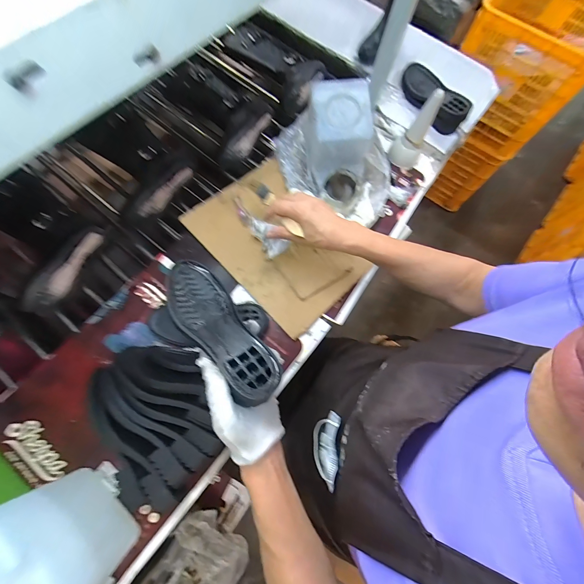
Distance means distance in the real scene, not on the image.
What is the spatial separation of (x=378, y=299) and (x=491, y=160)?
0.768 m

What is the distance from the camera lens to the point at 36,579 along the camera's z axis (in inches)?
9.93

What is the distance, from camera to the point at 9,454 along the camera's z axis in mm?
404

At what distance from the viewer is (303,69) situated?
0.708m

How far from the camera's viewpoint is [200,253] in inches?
20.24

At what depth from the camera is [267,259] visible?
50.6cm

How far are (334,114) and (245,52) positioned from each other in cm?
49.5

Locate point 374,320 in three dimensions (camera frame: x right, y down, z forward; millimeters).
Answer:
(418, 144, 1386)

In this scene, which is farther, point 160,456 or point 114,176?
point 114,176

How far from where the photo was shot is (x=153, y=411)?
1.225ft

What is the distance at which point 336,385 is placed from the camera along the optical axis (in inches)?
18.60

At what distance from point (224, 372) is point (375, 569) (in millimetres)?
197

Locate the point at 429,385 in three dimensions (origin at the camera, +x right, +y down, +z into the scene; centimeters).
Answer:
(12.7, 8.6, 25.3)

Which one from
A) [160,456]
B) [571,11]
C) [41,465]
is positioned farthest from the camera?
[571,11]

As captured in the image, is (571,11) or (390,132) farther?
(571,11)

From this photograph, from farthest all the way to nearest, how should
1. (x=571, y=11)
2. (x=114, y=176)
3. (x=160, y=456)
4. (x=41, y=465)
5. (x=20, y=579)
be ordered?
(x=571, y=11) → (x=114, y=176) → (x=41, y=465) → (x=160, y=456) → (x=20, y=579)

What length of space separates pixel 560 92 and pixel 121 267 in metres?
1.394

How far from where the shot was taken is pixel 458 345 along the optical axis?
274 millimetres

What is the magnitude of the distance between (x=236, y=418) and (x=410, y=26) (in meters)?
1.103

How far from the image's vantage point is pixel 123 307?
19.18 inches

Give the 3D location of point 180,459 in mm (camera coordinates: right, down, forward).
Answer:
(-149, 225, 367)

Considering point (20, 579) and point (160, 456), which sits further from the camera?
point (160, 456)

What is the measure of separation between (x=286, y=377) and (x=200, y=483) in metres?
0.203
